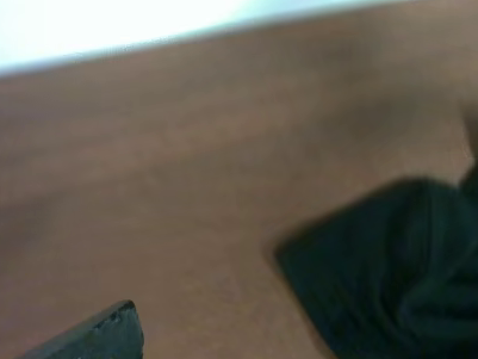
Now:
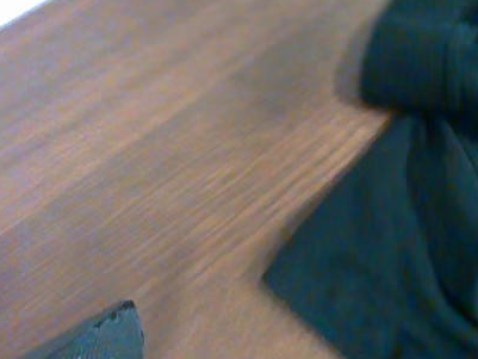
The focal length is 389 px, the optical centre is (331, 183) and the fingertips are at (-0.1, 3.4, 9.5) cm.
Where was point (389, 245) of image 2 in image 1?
[357, 261]
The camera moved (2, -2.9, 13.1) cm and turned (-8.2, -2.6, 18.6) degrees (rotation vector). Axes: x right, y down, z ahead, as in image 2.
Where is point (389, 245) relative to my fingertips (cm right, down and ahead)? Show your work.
In image 1: (357, 261)
Lens distortion: small
Corrected for the turn = (357, 261) rotated by (8.2, 2.6, -18.6) degrees = (388, 191)
Disparity in y = 191 - 245 = -54 px
Pixels from centre = 191 - 183 = 8 px
Depth = (focal length × move down - pixels from centre × move ahead) / disparity = (389 × (-2.9) - 8 × 13.1) / (-54) = (-1128.1 - 104.8) / (-54) = -1232.9 / (-54) = 22.8 cm
Right of the camera = (x - centre x) × depth / focal length = (389 - 331) × 22.8 / 389 = 3.4 cm
Down from the camera = (y - centre y) × depth / focal length = (245 - 183) × 22.8 / 389 = 3.6 cm
From the fingertips = (right, down, depth) - fingertips = (3.4, 3.6, 22.8) - (-0.1, 3.4, 9.5) = (3.5, 0.2, 13.3) cm
Between the fingers? no
